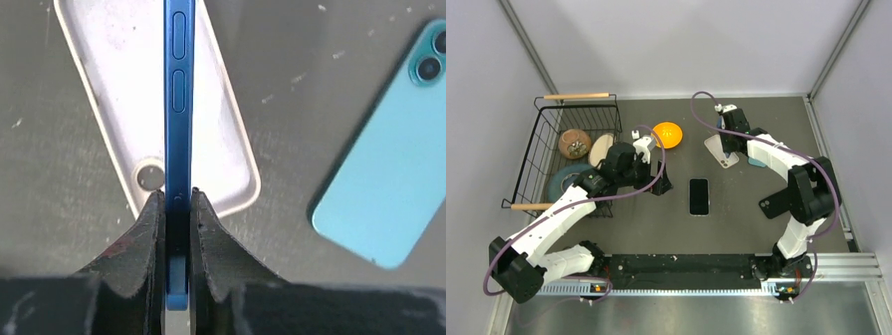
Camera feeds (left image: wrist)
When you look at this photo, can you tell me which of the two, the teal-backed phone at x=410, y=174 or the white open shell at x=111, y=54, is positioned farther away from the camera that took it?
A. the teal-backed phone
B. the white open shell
A.
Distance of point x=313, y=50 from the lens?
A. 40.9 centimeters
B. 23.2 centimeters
B.
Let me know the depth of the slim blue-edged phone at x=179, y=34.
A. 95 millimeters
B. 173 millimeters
A.
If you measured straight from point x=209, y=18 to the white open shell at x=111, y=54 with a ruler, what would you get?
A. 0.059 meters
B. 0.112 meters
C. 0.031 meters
A.
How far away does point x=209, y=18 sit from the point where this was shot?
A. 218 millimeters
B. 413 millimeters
A.
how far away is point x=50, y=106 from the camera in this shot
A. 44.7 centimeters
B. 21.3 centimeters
B.
